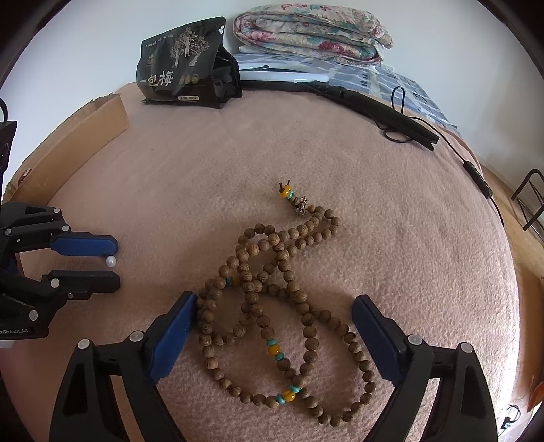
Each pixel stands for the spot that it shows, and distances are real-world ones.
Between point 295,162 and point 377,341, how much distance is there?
15.7cm

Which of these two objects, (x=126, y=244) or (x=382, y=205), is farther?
(x=382, y=205)

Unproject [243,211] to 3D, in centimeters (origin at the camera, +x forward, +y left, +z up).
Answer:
(14.6, 2.1, 1.7)

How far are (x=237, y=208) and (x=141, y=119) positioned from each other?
0.948 feet

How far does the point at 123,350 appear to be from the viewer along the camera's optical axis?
0.180 feet

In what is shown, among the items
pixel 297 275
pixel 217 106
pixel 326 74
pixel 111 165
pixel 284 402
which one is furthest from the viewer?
pixel 326 74

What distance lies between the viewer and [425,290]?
11.2 centimetres

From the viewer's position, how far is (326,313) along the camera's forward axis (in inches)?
4.05

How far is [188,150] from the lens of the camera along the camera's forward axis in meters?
0.19

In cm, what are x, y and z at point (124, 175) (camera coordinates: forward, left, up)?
(17.5, 15.7, 6.4)

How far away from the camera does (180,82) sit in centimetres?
24.8

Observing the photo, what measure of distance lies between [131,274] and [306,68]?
562mm

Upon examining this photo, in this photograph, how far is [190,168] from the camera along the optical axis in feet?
0.58

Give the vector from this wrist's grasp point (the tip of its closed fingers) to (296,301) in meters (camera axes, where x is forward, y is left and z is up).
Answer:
(-0.025, -0.011, 0.003)

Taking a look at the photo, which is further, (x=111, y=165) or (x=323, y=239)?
(x=111, y=165)

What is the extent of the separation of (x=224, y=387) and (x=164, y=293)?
0.07 metres

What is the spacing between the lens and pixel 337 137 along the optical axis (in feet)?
0.69

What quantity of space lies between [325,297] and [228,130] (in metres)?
0.20

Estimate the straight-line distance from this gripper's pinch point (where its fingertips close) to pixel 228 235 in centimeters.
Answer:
4.8

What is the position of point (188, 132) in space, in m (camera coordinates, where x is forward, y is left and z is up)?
(0.217, 0.101, 0.125)

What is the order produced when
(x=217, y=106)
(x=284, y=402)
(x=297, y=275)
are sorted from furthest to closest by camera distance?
(x=217, y=106) → (x=297, y=275) → (x=284, y=402)

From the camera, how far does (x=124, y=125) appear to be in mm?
240

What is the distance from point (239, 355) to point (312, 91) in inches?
15.32

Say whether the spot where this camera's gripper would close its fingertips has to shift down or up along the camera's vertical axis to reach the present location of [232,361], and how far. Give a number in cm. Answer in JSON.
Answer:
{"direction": "down", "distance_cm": 2.7}

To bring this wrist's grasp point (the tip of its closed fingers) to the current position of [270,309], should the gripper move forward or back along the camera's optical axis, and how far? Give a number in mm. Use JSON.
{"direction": "back", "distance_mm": 21}

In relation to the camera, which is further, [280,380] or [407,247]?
[407,247]

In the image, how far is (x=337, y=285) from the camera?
11.6cm
